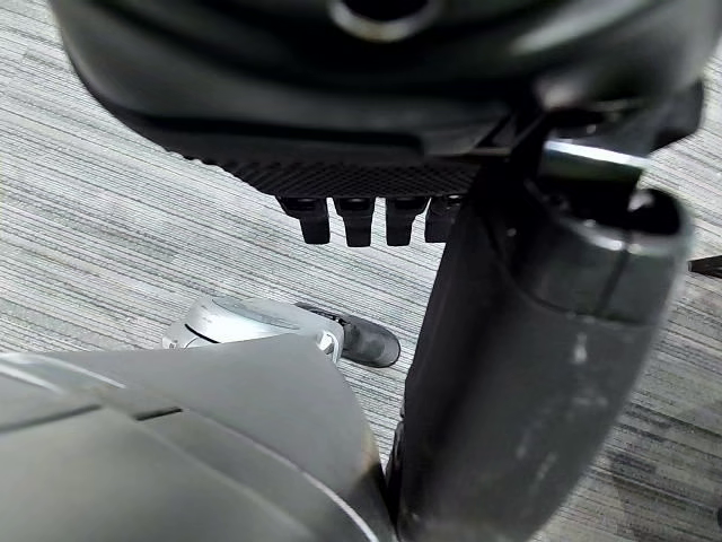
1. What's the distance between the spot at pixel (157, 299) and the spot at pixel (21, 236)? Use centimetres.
22.8cm
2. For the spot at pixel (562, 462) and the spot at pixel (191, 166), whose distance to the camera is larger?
The spot at pixel (191, 166)
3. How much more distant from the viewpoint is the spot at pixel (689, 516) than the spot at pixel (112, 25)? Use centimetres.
49.9cm
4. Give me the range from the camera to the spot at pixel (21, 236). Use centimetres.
52.3cm
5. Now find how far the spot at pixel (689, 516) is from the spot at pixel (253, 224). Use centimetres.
84.1cm
